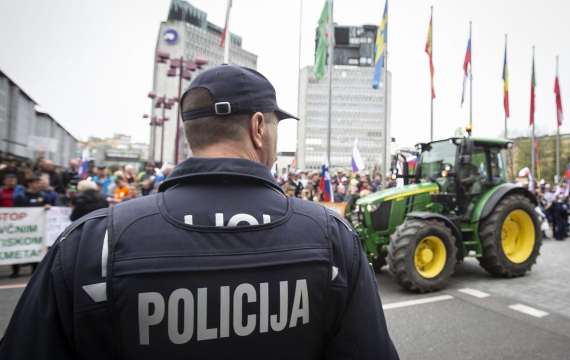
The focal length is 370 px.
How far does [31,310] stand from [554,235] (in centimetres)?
1662

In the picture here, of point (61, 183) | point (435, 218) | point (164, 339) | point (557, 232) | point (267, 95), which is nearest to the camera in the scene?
point (164, 339)

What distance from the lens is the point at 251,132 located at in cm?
135

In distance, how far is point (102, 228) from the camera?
3.78 feet

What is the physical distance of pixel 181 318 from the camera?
110 cm

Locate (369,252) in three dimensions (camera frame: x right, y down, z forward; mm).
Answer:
(1576, 1355, 6792)

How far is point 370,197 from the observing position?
725cm

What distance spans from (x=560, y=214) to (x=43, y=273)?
1629cm

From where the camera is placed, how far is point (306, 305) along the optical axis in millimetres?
1212

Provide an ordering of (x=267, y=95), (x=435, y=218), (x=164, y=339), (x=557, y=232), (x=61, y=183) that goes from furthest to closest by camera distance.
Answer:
(x=557, y=232) > (x=61, y=183) > (x=435, y=218) > (x=267, y=95) > (x=164, y=339)

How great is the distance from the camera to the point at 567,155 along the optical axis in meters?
46.4

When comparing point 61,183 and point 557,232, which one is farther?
point 557,232

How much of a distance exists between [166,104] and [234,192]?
26.7 m

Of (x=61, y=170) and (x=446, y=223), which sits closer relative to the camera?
(x=446, y=223)

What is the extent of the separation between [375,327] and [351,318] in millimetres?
94

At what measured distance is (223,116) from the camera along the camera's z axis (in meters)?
1.31

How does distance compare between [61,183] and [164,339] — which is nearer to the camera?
[164,339]

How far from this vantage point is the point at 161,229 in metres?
1.13

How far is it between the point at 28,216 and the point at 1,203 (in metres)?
0.55

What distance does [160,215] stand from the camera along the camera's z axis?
3.80 feet

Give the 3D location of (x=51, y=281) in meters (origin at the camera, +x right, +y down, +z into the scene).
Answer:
(-0.71, 0.31, 1.12)

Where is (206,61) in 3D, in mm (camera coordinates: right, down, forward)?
(-4136, -6236, 19280)

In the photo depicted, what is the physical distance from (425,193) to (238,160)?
250 inches
